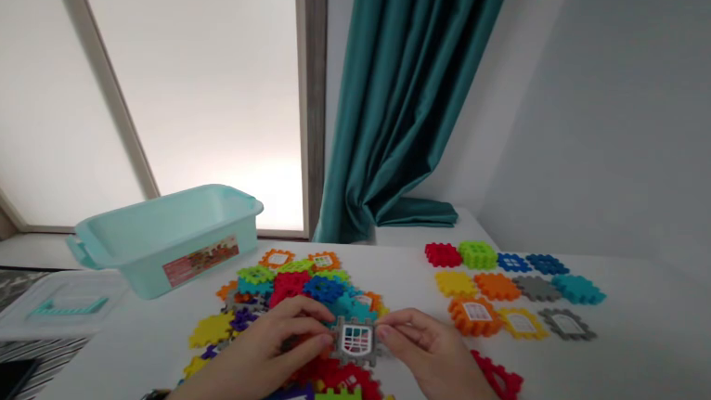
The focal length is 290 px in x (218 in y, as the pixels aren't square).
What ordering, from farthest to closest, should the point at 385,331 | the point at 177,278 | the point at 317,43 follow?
the point at 317,43 > the point at 177,278 > the point at 385,331

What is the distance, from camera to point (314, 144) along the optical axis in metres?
1.059

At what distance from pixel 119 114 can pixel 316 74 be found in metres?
0.843

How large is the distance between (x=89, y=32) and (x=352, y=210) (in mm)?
1217

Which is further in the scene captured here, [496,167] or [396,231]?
[496,167]

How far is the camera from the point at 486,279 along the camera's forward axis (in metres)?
0.515

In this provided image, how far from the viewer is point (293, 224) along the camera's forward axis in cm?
164.0

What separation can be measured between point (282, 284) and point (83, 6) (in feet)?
4.134

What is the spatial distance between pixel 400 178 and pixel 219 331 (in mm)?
749

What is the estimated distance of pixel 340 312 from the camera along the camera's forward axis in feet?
1.371

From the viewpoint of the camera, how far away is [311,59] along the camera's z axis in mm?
843

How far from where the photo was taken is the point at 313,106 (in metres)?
0.953

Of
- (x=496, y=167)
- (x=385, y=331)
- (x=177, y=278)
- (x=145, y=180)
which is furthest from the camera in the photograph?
(x=145, y=180)

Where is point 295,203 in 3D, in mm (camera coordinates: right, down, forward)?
(-319, 17, 1531)

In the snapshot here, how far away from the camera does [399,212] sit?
115.5cm

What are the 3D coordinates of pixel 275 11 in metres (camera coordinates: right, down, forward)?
(-0.294, -0.922, 0.940)

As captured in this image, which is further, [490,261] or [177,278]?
[490,261]

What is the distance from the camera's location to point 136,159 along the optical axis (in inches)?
47.70

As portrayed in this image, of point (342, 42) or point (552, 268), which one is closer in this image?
point (552, 268)

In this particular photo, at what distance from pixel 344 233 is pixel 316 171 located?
1.263ft

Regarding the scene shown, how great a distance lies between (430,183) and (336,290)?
879mm

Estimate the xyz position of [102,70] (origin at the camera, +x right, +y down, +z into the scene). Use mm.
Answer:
(-896, -608, 894)

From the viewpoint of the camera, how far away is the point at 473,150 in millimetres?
1145
